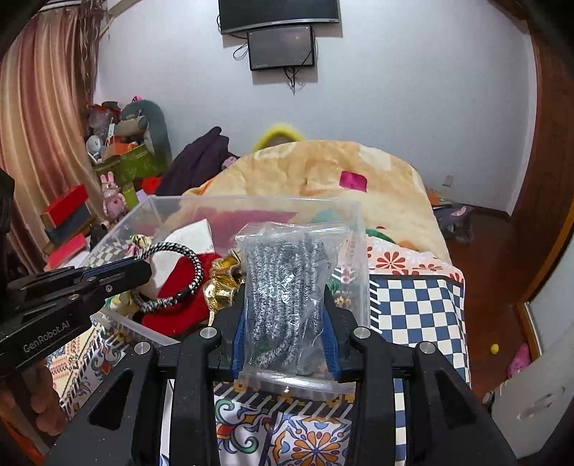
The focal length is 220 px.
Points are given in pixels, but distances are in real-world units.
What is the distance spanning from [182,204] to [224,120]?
1.411 m

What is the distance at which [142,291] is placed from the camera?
0.150m

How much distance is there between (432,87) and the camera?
0.931 meters

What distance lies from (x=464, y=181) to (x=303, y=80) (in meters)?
1.435

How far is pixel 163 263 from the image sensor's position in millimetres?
176

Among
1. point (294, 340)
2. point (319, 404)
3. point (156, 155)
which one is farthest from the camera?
point (156, 155)

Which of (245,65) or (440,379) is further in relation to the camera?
(245,65)

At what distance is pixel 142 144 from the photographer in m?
1.327

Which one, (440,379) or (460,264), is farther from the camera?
(460,264)

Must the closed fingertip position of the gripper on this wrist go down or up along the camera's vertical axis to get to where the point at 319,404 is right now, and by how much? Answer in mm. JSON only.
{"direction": "down", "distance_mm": 87}

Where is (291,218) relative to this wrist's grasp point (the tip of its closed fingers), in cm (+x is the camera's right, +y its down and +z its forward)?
(1.0, -5.6, 8.8)

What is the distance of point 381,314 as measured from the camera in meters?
0.181

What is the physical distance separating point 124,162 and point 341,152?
4.497 ft

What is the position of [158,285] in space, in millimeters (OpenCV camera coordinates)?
(-102, 40, 162)

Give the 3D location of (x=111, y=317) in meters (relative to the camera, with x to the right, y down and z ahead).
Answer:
(-0.119, 0.056, 0.115)

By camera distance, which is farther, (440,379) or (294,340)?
(294,340)

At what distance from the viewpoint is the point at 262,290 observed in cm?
10.9

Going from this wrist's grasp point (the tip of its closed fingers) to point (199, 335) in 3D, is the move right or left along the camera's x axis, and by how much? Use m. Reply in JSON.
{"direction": "left", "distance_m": 0.032}

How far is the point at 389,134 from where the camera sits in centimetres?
123.7

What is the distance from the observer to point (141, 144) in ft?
4.280

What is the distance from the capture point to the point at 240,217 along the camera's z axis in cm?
23.2

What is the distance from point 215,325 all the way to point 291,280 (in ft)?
0.146

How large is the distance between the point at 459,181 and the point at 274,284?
1.900 metres

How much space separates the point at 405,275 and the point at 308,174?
0.510 metres

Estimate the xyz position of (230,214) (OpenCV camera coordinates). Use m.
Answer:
(-0.053, -0.025, 0.233)

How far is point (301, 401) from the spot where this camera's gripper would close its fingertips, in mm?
86

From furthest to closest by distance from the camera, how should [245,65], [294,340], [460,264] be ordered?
1. [245,65]
2. [460,264]
3. [294,340]
